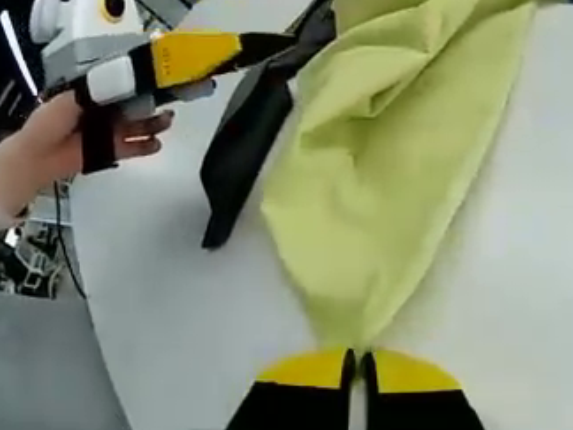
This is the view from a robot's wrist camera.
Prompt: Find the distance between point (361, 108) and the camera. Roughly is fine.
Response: About 17 centimeters

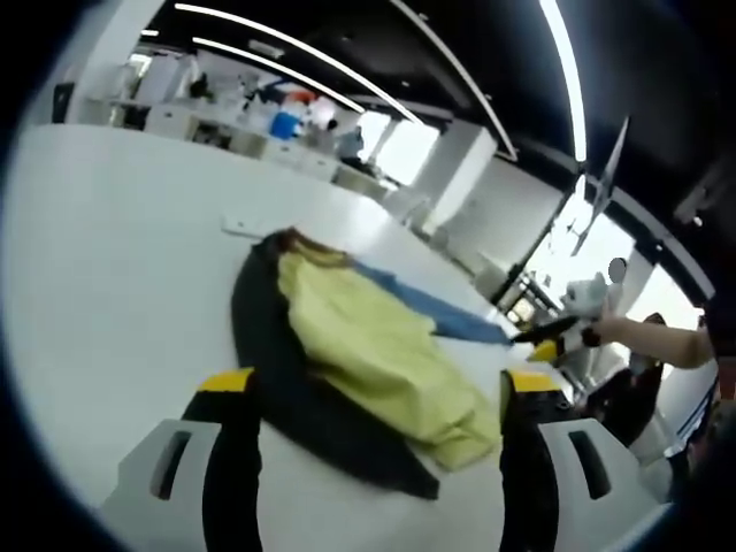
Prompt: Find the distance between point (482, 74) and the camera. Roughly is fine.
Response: About 221 centimeters

